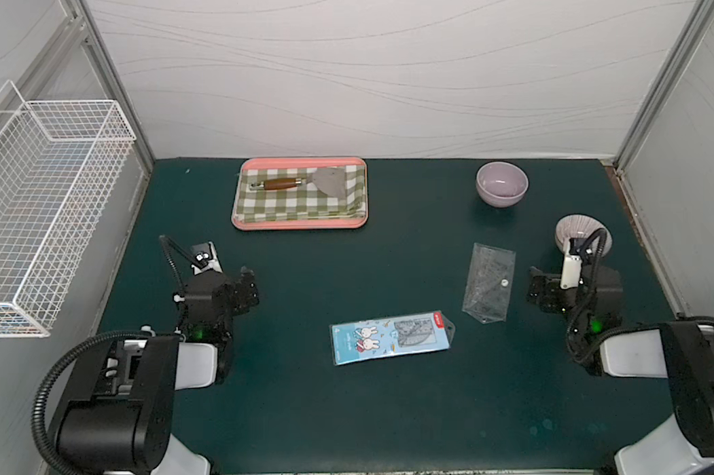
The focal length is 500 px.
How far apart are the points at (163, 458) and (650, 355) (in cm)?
55.7
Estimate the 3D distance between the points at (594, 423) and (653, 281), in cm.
36.1
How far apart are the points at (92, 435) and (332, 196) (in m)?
0.761
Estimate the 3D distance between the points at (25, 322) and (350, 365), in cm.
51.6
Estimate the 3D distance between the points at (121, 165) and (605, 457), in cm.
83.5
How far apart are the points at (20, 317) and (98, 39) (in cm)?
63.6
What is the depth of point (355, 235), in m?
1.111
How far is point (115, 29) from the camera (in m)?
0.984
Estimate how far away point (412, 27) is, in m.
0.997
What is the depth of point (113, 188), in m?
0.750
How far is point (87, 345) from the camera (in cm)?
47.3
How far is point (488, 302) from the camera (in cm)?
99.7
